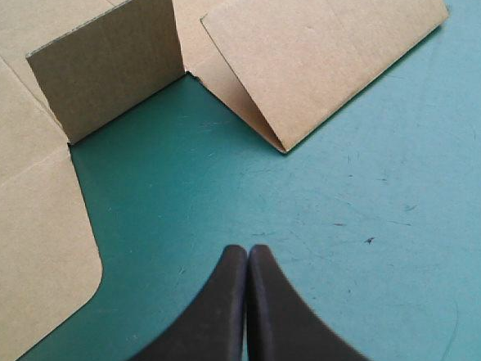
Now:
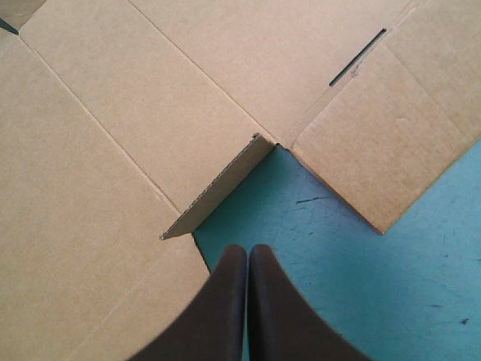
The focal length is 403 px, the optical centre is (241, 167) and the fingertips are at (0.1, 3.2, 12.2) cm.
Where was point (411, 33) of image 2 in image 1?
out of view
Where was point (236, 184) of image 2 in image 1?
[136, 99]
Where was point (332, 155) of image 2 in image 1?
[242, 42]
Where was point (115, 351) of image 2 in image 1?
out of view
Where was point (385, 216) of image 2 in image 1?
[291, 130]
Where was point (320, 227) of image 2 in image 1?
[220, 148]
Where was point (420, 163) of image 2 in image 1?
[326, 80]
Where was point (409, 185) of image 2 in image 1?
[315, 101]
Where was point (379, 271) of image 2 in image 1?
[279, 190]
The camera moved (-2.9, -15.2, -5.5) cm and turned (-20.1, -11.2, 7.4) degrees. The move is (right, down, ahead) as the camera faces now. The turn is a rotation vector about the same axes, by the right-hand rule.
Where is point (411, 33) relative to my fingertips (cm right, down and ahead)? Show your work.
In image 1: out of view, so can't triangulate
Depth ≈ 24.1 cm
Right of the camera ≈ 10.0 cm
Down from the camera ≈ -7.9 cm
From the fingertips = (right, down, depth) − fingertips = (10.0, -7.9, 24.1) − (0.1, 3.2, 12.2) = (9.9, -11.1, 11.9) cm
Is that point where the fingertips would close? no
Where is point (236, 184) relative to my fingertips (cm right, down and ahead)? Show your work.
In image 1: (136, 99)
Lens distortion: small
With the camera's turn undone = (136, 99) rotated by (20.1, 11.2, -7.4) degrees = (192, -46)
Parallax in y = -46 − 184 = -230 px
Pixels from centre = -46 − 167 = -213 px
Depth = (focal length × move down − pixels from centre × move ahead) ÷ parallax = (403 × (-15.2) − (-213) × (-5.5)) ÷ (-230) = (-6125.6 − 1171.5) ÷ (-230) = -7297.1 ÷ (-230) = 31.7 cm
Right of the camera = (x − centre x) × depth ÷ focal length = (236 − 241) × 31.7 ÷ 403 = -0.4 cm
Down from the camera = (y − centre y) × depth ÷ focal length = (184 − 167) × 31.7 ÷ 403 = 1.3 cm
From the fingertips = (right, down, depth) − fingertips = (-0.4, 1.3, 31.7) − (0.1, 3.2, 12.2) = (-0.5, -1.9, 19.5) cm
Is that point where the fingertips would close? no
